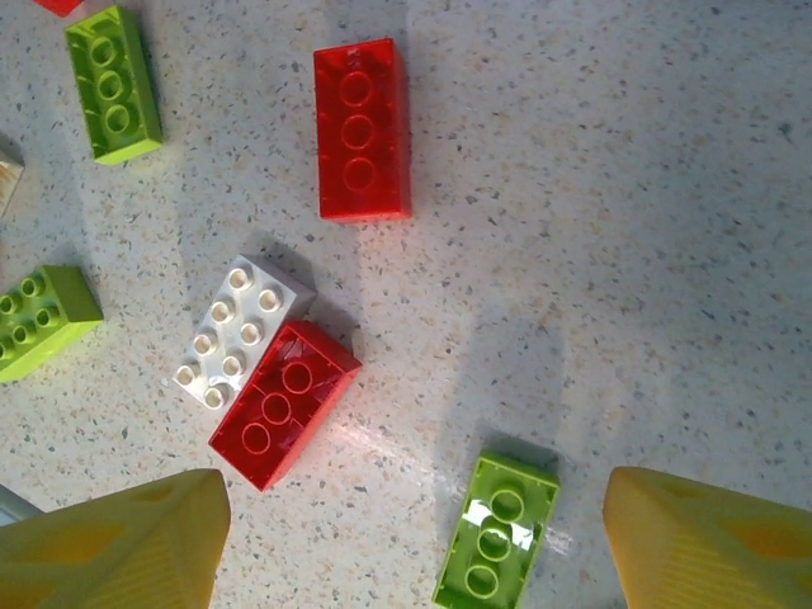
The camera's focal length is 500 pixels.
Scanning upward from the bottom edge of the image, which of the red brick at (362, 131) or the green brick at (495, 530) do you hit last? the red brick
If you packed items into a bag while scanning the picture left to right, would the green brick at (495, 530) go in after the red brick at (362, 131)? yes
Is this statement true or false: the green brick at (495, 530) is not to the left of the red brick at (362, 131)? true
